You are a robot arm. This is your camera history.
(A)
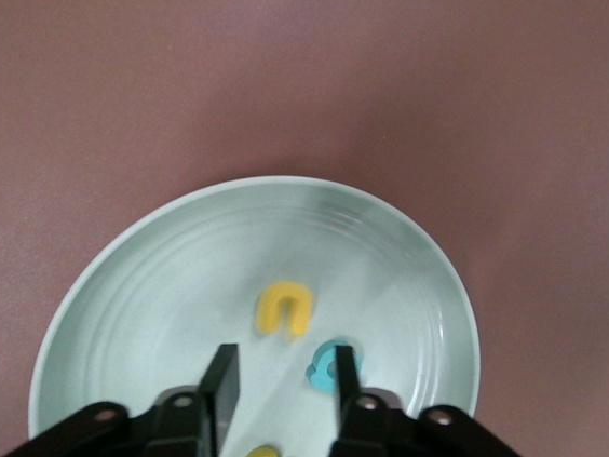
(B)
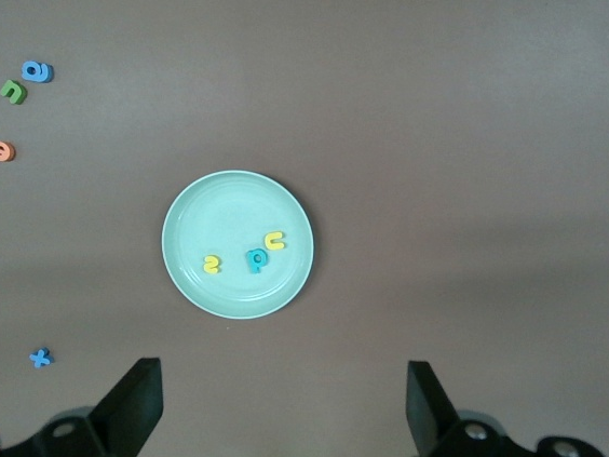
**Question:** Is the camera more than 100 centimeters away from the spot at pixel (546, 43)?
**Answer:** no

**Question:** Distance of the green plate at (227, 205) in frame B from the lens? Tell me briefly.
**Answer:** Depth: 55.5 centimeters.

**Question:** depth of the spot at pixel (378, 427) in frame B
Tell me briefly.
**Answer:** Roughly 61.7 centimeters from the viewpoint.

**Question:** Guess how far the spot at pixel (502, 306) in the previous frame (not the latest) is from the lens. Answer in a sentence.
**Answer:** The depth is 23.9 centimeters.

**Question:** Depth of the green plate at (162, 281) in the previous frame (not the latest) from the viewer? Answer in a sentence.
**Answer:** I'd estimate 18.9 centimeters.

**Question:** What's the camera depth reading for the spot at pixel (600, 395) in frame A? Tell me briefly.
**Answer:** Roughly 26.4 centimeters from the viewpoint.

